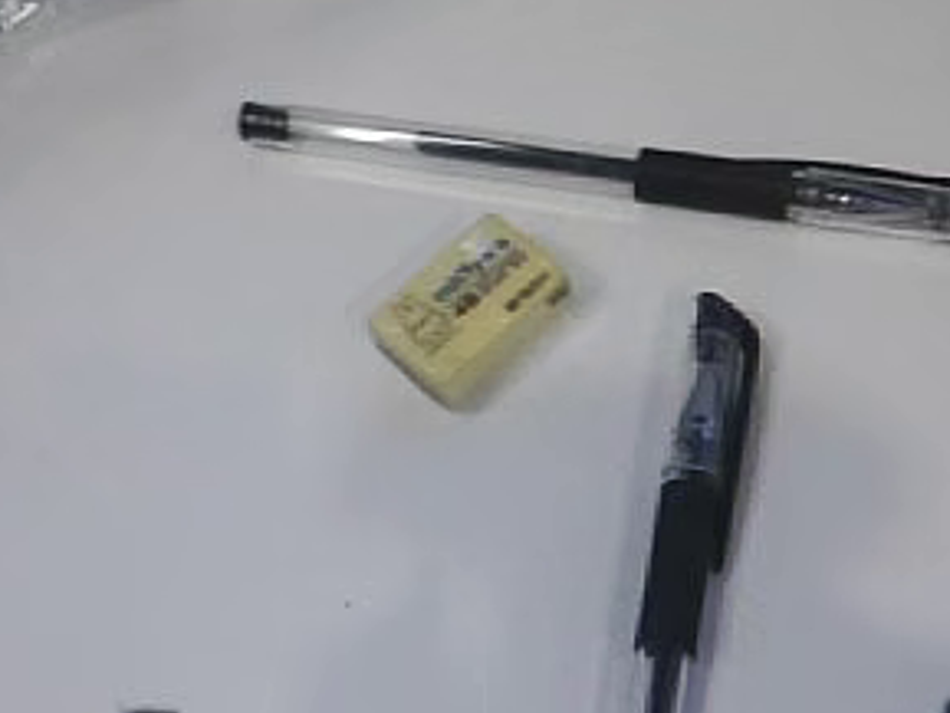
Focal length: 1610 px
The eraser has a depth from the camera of 29.2 centimetres.
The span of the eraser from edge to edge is 2.4 centimetres.
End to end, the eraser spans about 3.5 centimetres.
